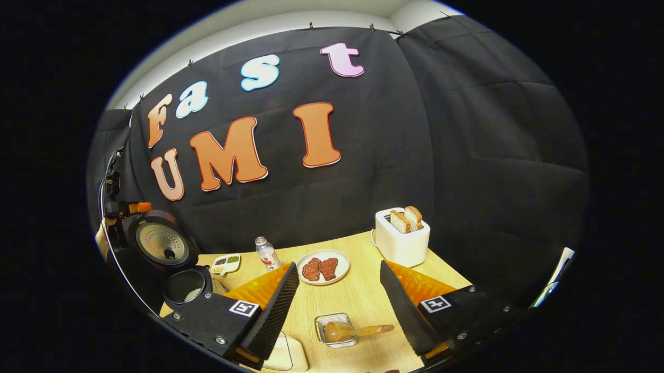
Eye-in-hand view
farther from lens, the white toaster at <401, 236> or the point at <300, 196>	The point at <300, 196>.
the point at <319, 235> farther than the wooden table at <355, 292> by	402 mm.
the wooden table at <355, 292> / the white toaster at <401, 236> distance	241 mm.
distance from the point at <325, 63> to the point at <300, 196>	732 mm.
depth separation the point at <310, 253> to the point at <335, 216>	163 mm.
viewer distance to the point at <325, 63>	600 mm.
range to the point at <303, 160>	717 mm.
